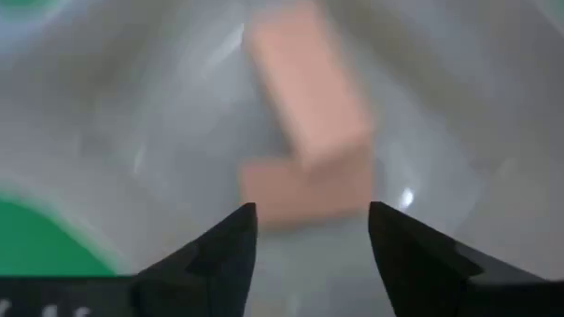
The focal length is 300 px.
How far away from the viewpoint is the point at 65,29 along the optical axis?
137 mm

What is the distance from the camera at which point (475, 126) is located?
0.510 feet

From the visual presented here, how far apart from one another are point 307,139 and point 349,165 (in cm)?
2.7

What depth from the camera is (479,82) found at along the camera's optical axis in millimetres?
154

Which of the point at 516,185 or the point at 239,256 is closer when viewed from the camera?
the point at 239,256

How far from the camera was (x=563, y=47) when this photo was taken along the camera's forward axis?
0.155 meters

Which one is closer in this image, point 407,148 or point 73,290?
point 73,290

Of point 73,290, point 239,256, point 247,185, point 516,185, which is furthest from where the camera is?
point 516,185

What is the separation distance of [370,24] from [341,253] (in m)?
0.116

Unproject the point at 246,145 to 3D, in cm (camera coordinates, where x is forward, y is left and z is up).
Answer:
(15.0, 1.7, 0.6)

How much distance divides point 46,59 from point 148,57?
45 mm

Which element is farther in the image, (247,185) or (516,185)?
(516,185)

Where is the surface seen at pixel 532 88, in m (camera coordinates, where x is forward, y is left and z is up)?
(0.156, -0.130, 0.037)

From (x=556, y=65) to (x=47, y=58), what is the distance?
250mm

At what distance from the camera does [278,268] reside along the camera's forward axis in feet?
0.510

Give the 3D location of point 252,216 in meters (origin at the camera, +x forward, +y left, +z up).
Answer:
(0.093, 0.009, -0.018)

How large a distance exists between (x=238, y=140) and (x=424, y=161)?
9.6cm

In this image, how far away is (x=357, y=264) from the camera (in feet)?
0.519

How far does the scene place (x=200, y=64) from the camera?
145 mm

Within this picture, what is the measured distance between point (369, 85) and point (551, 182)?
0.113 m

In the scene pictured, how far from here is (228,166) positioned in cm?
15.1

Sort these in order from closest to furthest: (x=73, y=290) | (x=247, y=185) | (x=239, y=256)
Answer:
(x=73, y=290), (x=239, y=256), (x=247, y=185)

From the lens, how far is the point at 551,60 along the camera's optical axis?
15.5 centimetres
